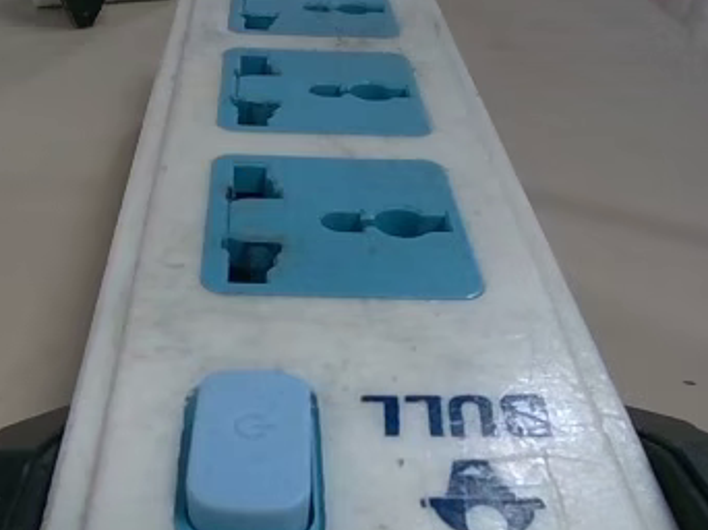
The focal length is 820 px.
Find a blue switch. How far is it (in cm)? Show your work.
Location: (247, 481)
Opposite edges: (183, 460), (317, 460)
Span in the image = 317 - 183 = 134 px
Actual span ≈ 1.2 cm
Depth = focal length × actual span / span in the image = 820 × 1.2 / 134 = 7.3 cm
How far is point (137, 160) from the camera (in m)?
0.120
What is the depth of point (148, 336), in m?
0.087
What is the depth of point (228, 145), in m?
0.121
